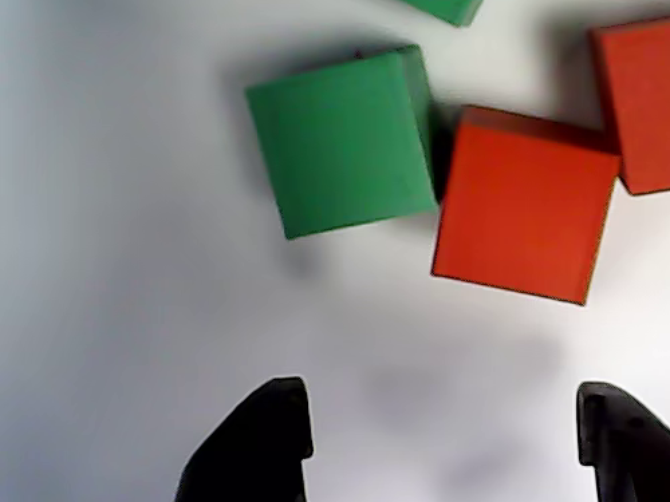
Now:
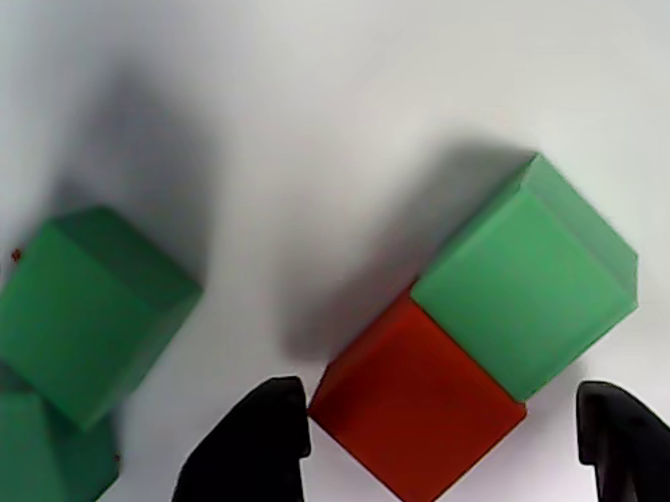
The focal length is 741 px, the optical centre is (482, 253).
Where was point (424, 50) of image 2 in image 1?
out of view
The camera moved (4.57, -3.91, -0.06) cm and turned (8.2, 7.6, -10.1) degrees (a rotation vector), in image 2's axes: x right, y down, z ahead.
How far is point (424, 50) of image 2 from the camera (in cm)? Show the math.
Match in image 1: out of view, so can't triangulate
Depth ≈ 9.3 cm
